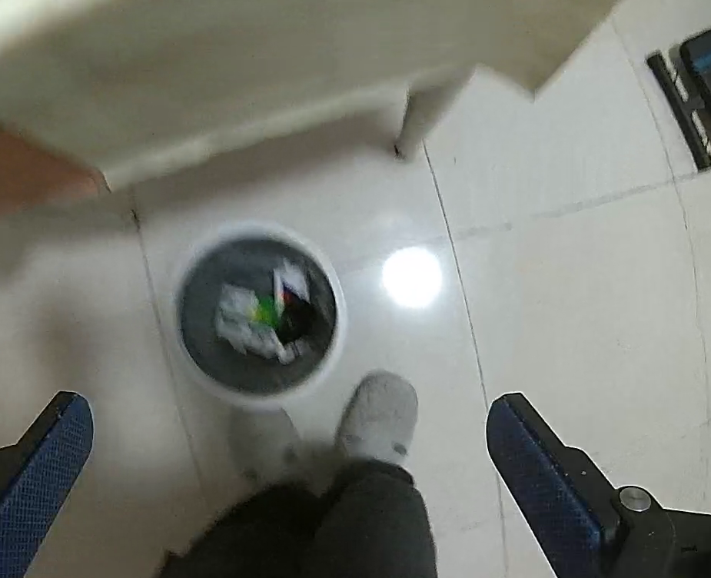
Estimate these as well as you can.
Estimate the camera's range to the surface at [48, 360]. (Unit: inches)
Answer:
Close to 34.4in.
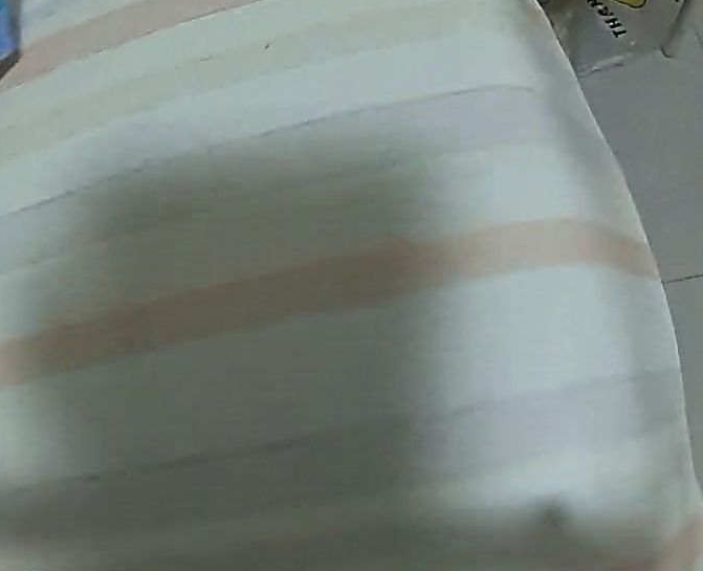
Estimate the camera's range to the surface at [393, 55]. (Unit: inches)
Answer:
Close to 6.6in.
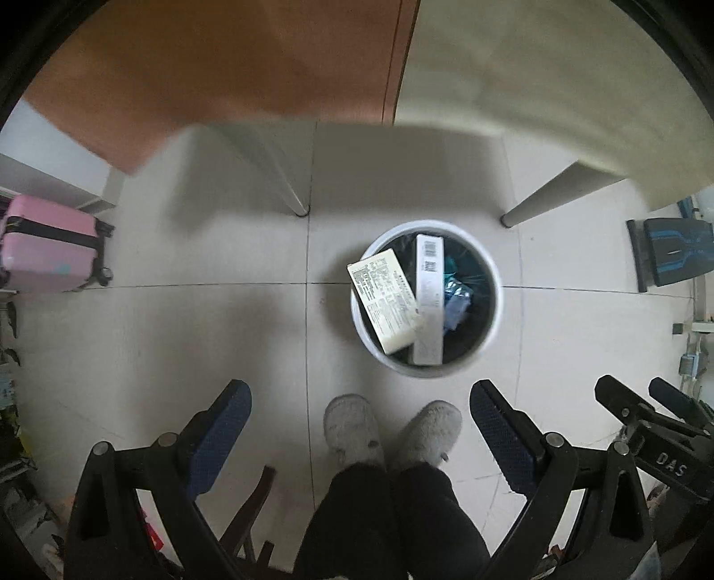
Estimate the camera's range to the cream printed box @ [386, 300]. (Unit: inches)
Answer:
Close to 16.7in.
